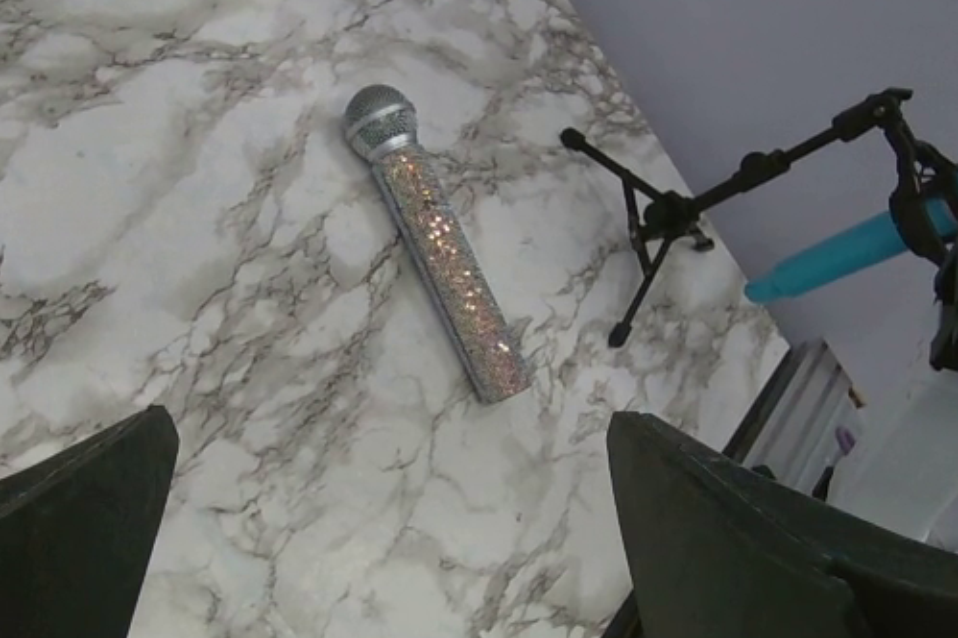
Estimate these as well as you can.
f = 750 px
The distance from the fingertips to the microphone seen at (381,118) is 39 centimeters.
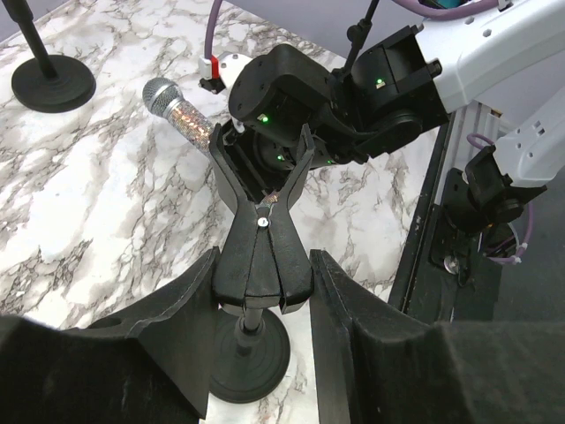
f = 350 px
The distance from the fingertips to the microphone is 36 centimeters.
